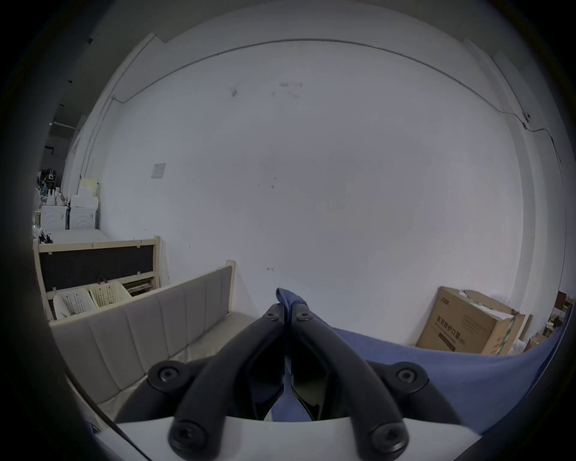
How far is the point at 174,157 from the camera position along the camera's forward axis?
4.267ft

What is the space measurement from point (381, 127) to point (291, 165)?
71.8 cm

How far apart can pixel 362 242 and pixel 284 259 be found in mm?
512

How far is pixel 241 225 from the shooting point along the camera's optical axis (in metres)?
1.158

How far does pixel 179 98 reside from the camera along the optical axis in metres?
1.327

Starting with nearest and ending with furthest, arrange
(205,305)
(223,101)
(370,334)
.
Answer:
(205,305) → (370,334) → (223,101)

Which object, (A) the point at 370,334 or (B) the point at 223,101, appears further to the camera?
(B) the point at 223,101

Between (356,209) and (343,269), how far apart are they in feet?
1.263

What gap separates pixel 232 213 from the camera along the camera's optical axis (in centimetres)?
117.0

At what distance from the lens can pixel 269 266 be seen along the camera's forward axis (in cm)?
112.3

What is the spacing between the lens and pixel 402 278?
942mm

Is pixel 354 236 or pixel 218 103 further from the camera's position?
pixel 218 103

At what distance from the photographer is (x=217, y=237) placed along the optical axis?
1.198 m

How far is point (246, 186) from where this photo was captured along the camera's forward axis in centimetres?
114.6

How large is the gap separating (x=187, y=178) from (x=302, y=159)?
38.75 inches

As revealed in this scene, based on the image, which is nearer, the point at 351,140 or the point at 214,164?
the point at 351,140

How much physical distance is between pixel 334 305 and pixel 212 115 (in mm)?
1850

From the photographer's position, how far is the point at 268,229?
112.0 cm

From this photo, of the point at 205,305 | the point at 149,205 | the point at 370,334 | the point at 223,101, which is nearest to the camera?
the point at 205,305

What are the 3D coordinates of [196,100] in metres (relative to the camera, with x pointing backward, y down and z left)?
(-1.265, -1.374, 0.969)

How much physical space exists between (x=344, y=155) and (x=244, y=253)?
0.947 metres

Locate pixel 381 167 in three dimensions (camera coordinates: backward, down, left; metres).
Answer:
(-0.958, -0.416, -0.604)

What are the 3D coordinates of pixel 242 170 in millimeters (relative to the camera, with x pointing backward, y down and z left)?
(-1152, -439, 332)
